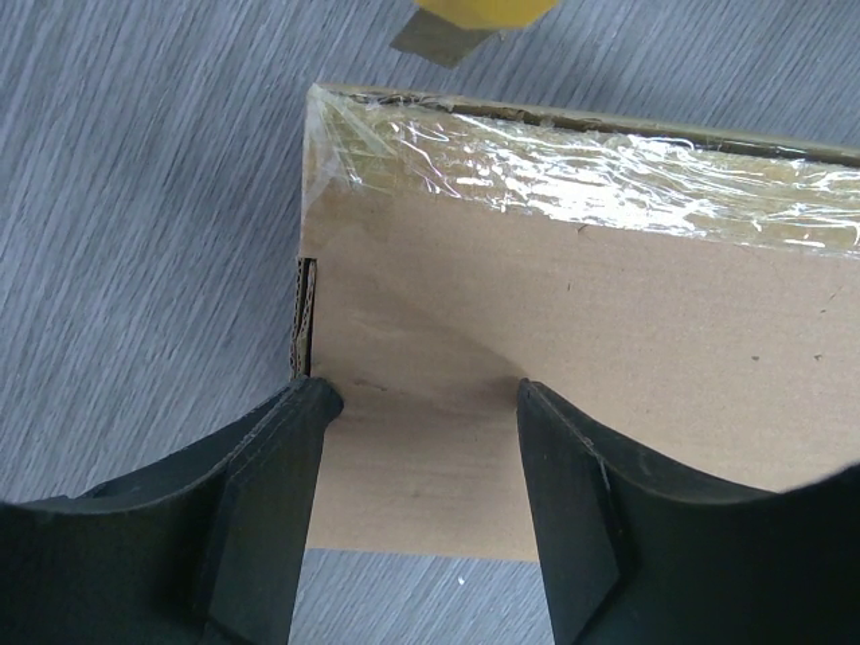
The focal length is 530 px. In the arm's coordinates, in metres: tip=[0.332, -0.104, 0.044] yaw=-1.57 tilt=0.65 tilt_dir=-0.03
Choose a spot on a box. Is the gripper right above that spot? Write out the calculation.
Box: pixel (661, 272)
Where the gripper would land: (419, 387)
Gap right in the image ~ 0.067 m
Gap up in the image ~ 0.033 m
Image right, in the arm's axes = (cos(yaw), sin(yaw)) = (cos(-1.57), sin(-1.57)) = (0.001, -1.000)
Image up, in the arm's axes = (-sin(yaw), cos(yaw)) = (1.000, 0.001)
Move = gap right * image right + gap up * image up = 0.067 * (0.001, -1.000) + 0.033 * (1.000, 0.001) = (0.033, -0.067) m
New position = tip + move = (0.332, -0.104) + (0.033, -0.067) = (0.365, -0.171) m
Length of the move = sqrt(0.033**2 + (-0.067)**2) = 0.075 m
Lined up (within 0.02 m)? 0.075 >= 0.02, so no
